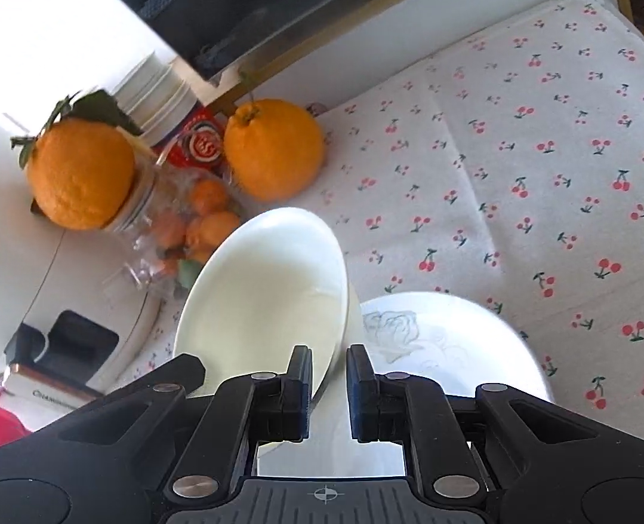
Prompt: Estimate how far from the lens the surface at (200, 284) is. Reply in plain English.
Response: Maybe 8.0 inches.

Prompt: From where this photo was taken, how far away is the surface at (83, 363)? Reply in plain English.
Response: 17.0 inches from the camera.

Prompt: I'm checking: the surface at (112, 100) further than 34 inches from the camera?
Response: No

